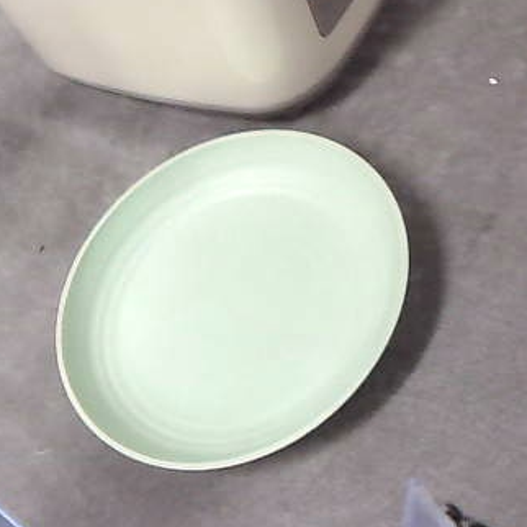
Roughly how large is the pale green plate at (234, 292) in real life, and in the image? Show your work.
Real span: about 19.3 cm
Opposite edges: (97, 434), (368, 164)
Span in pixels = sqrt((368 - 97)^2 + (434 - 164)^2) = 383 px
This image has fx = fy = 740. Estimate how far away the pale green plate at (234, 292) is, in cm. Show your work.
Distance from the camera = focal length * real span / span in pixels = 740 * 19.3 / 383 = 37.3 cm
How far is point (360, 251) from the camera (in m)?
0.368
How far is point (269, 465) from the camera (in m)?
0.356
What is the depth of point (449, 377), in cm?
32.9
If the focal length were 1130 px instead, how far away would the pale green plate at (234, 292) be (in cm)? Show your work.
Distance from the camera = focal length * real span / span in pixels = 1130 * 19.3 / 383 = 56.9 cm
